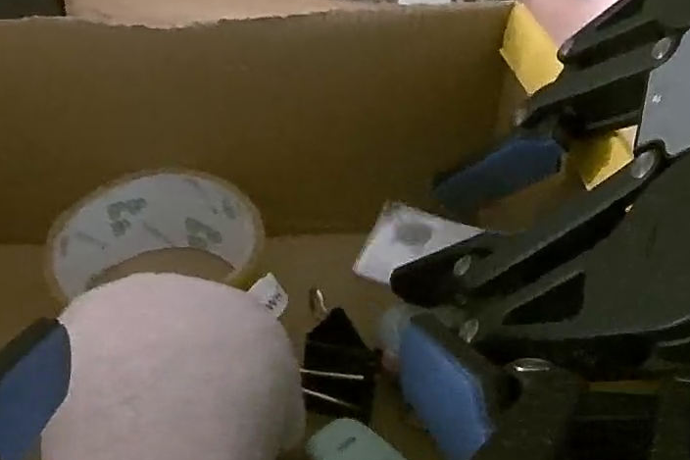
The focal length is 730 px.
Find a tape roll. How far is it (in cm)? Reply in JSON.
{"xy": [156, 231], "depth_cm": 31.8}
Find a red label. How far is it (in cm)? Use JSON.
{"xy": [406, 236], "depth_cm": 23.3}
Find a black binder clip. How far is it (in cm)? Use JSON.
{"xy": [337, 360], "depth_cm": 23.7}
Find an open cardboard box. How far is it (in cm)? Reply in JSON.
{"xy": [234, 115], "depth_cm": 29.4}
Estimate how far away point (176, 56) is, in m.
0.28
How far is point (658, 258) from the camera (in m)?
0.12
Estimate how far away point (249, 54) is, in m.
0.28
